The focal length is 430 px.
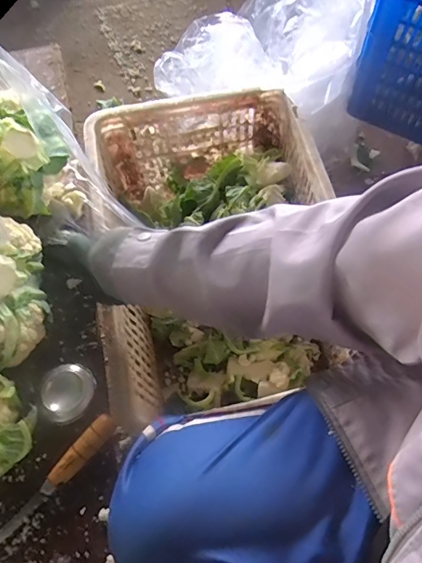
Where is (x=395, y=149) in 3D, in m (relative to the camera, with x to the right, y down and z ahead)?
(0.476, -0.337, 1.068)

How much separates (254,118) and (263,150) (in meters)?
0.081

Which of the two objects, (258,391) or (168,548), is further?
(258,391)

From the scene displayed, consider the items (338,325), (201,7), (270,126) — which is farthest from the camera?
(201,7)

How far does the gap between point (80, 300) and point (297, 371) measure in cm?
38.6

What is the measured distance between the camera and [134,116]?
2.378 feet

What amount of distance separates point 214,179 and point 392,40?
15.74 inches

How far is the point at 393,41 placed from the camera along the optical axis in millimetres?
744

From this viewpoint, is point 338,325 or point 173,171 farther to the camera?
point 173,171

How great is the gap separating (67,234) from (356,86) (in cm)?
65.5

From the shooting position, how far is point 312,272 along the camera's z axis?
13.26 inches

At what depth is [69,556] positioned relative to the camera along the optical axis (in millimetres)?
459

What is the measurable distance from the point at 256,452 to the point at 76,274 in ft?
1.106

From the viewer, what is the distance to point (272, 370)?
74.3cm

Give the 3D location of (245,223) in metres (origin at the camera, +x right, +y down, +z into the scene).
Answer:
(0.038, -0.060, 0.448)

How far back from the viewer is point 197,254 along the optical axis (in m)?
0.443

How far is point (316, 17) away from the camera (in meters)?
0.976

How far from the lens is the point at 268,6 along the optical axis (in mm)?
1044

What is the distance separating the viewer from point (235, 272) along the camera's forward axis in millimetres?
424

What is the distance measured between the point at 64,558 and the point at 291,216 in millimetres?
421

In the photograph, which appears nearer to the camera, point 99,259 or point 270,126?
point 99,259

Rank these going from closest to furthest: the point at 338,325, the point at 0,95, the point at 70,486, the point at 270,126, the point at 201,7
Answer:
the point at 338,325
the point at 70,486
the point at 0,95
the point at 270,126
the point at 201,7

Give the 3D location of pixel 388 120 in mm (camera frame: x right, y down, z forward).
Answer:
(384, -345, 895)
